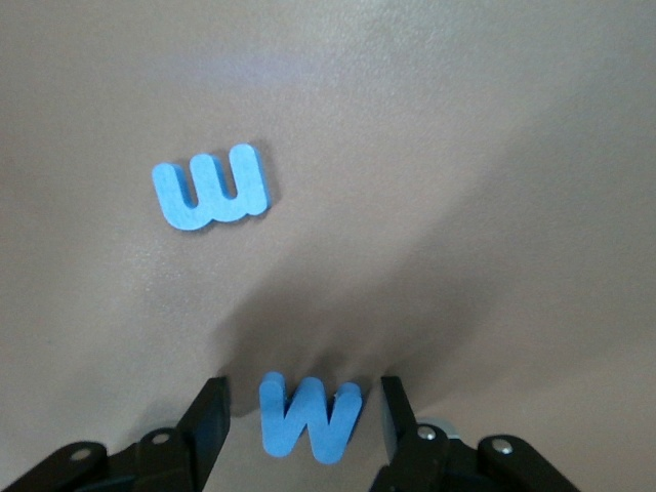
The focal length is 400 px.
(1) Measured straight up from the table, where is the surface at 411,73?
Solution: approximately 0.000 m
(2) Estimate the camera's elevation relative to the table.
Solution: approximately 0.142 m
